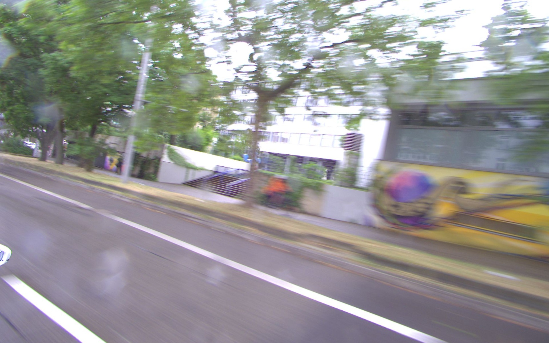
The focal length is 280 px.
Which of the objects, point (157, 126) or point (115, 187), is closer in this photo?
point (157, 126)

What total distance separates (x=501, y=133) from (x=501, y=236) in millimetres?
3737

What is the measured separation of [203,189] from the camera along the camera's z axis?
24110 millimetres

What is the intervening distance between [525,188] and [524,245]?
1.93m

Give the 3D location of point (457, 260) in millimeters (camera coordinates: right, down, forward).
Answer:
(4788, 2073, 7454)

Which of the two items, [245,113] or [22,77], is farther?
[22,77]

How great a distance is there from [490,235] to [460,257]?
11.5 feet

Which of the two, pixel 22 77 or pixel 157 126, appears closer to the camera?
pixel 157 126

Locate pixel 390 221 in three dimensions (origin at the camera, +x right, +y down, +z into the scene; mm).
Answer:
(5178, 1867, 12764)

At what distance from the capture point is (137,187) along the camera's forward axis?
13.1 meters

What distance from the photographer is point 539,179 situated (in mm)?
9711

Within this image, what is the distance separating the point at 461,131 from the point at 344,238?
8.05 metres

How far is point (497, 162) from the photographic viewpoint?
10753 mm

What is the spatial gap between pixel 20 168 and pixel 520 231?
2475cm

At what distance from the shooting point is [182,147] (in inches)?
1043

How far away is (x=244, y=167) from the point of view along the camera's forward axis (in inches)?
1242

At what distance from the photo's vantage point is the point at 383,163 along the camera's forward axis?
1331cm

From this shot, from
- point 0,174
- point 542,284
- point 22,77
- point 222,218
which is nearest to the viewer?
point 542,284

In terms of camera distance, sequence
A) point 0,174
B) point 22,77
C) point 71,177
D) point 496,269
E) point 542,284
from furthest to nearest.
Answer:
point 22,77 > point 71,177 > point 0,174 > point 496,269 > point 542,284

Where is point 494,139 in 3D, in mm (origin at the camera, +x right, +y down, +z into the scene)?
(8431, -1489, 10884)

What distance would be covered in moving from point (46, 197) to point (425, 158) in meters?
14.1

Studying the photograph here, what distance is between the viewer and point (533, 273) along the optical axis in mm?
7314

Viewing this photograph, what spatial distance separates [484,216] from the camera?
416 inches
